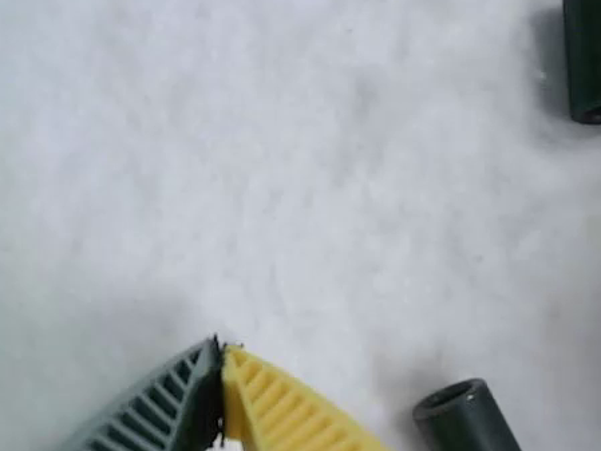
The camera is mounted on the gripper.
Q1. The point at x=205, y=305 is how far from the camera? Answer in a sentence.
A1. The scene depth at the point at x=205, y=305 is 14.2 cm.

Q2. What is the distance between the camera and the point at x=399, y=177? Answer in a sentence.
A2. From where the picture was taken, the point at x=399, y=177 is about 15.3 cm away.

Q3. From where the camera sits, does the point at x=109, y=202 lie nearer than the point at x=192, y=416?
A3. No

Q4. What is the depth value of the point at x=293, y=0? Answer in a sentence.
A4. The depth of the point at x=293, y=0 is 16.0 cm.

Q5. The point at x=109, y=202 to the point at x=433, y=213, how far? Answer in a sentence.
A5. Taking depth into account, the point at x=109, y=202 and the point at x=433, y=213 are 8.0 cm apart.

